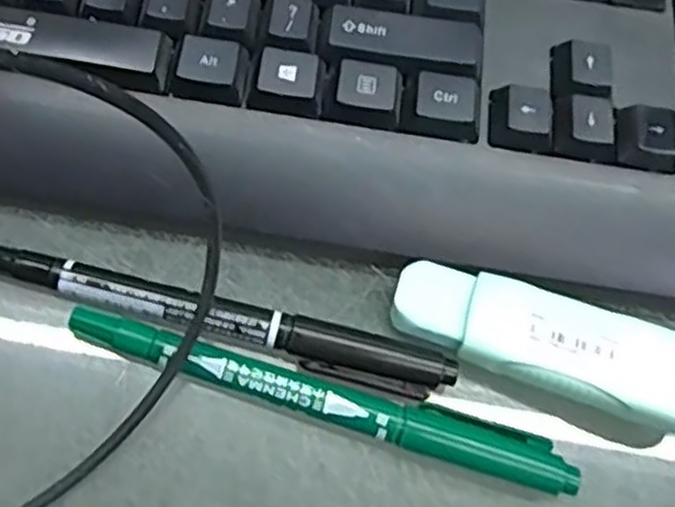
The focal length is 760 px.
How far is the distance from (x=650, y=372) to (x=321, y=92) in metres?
0.116

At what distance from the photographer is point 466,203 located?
9.10 inches

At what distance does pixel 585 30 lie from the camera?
0.245m

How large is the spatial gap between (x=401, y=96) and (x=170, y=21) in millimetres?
74

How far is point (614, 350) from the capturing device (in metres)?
0.220

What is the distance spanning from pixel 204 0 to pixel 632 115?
5.32 inches

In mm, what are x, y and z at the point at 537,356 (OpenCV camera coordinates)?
(53, 25, 219)

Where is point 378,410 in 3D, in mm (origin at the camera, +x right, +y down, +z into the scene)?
(10, 39, 215)

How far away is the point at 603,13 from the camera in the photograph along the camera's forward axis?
0.246m

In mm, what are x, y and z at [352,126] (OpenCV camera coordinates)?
(4, -39, 226)

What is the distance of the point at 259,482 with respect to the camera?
0.702 ft

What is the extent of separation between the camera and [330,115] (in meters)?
0.223

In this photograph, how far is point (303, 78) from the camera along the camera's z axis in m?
0.221

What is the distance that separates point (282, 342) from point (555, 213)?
89 millimetres

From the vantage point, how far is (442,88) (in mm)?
225

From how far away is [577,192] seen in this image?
234mm

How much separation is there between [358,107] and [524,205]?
2.25 inches

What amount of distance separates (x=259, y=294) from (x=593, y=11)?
0.464 ft
